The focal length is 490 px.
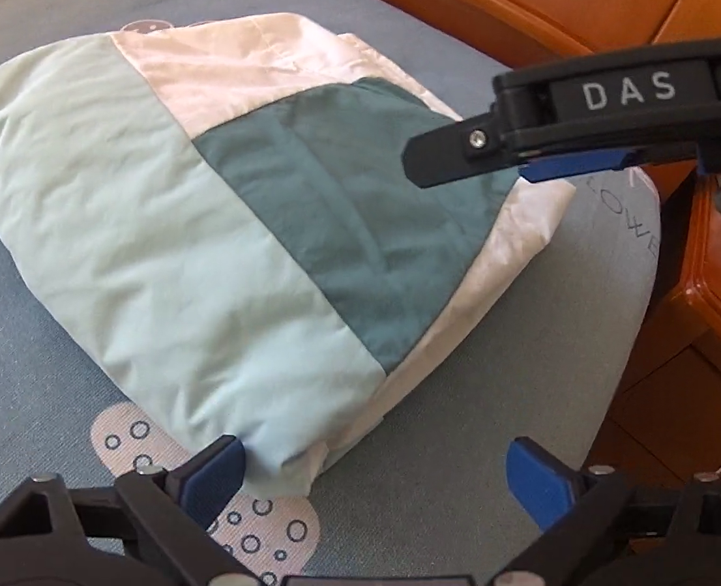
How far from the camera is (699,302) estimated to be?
33.4cm

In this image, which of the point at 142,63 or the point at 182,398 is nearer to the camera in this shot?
the point at 182,398

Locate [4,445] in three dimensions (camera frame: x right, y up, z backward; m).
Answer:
(-0.161, -0.064, -0.168)

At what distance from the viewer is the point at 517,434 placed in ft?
0.788

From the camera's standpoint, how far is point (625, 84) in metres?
0.096

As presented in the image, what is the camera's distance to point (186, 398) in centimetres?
16.1

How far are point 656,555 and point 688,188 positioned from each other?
0.544 m

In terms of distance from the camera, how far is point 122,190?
181 mm

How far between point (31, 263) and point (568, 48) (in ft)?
1.636

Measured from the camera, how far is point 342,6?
1.591ft

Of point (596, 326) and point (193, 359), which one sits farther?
point (596, 326)

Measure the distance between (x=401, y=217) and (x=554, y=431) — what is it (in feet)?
0.480

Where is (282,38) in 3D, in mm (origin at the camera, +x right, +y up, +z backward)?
(-57, 186, -318)

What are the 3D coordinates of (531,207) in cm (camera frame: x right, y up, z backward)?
(9.6, 5.0, -26.2)

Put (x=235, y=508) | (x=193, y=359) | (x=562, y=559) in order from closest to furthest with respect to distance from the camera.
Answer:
(x=562, y=559)
(x=193, y=359)
(x=235, y=508)

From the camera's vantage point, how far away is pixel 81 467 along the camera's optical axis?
0.176 meters

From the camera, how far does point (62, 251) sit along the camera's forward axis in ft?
0.581

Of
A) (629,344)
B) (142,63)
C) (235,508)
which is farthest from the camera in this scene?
(629,344)

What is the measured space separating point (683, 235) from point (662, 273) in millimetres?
52

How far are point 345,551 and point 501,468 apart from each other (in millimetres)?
91

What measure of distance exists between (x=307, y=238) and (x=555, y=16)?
441mm

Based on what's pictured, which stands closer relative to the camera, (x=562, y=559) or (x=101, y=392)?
(x=562, y=559)

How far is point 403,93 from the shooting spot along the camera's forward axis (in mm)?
292
